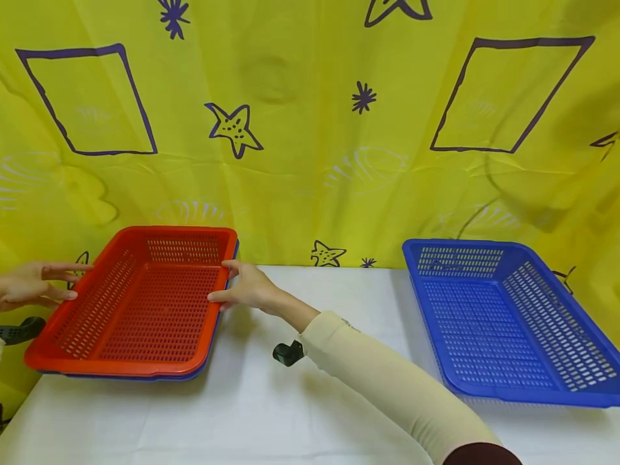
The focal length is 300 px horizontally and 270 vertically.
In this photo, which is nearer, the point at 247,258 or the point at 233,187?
the point at 233,187

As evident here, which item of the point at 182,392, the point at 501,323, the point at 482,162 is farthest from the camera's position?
the point at 501,323

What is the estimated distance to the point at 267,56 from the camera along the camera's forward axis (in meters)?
0.397

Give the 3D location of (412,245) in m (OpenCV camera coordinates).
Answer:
(0.216, 0.032, 0.669)

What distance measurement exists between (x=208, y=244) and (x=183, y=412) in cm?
35.2

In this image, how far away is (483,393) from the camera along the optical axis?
0.434 meters

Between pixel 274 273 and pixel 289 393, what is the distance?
0.301 meters

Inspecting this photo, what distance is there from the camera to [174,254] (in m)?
0.686

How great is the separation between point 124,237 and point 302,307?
45.1cm

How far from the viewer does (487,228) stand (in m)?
0.652

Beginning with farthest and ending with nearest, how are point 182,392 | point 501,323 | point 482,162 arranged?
point 501,323
point 482,162
point 182,392

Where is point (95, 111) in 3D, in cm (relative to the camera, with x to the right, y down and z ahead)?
(-33.4, -20.9, 45.1)

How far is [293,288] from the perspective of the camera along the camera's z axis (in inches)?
27.80

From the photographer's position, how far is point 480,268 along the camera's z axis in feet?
2.325

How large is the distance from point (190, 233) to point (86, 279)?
0.215 meters

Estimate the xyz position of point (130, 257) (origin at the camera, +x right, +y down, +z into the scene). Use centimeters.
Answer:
(-39.9, 6.2, 64.9)

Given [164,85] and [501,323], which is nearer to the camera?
[164,85]

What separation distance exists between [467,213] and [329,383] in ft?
1.472

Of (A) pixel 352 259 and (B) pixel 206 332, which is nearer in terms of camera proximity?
(B) pixel 206 332

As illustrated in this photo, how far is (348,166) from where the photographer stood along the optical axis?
55.0cm

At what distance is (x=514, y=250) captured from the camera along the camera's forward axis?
0.670m

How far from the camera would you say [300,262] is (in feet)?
2.421

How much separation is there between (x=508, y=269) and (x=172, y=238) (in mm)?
739
